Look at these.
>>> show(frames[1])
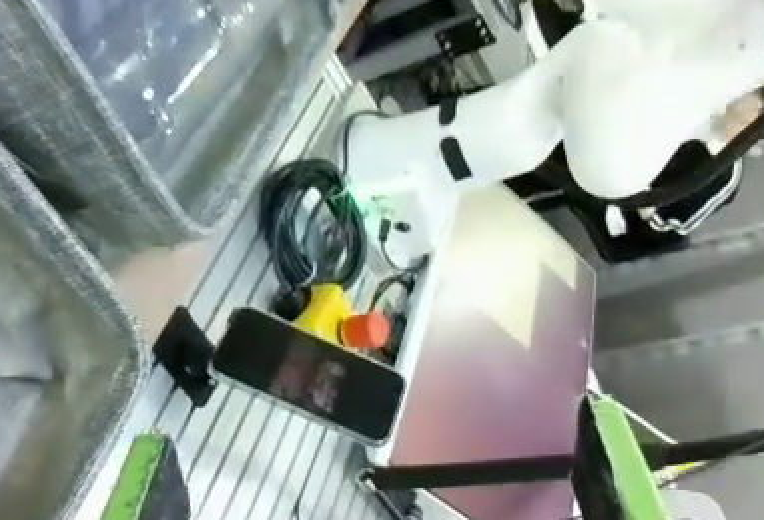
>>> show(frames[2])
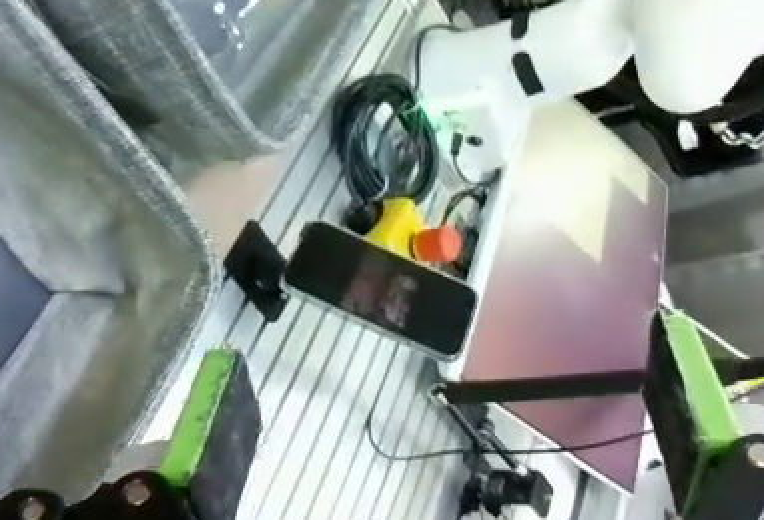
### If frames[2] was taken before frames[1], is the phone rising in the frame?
no

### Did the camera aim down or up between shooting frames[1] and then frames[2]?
down

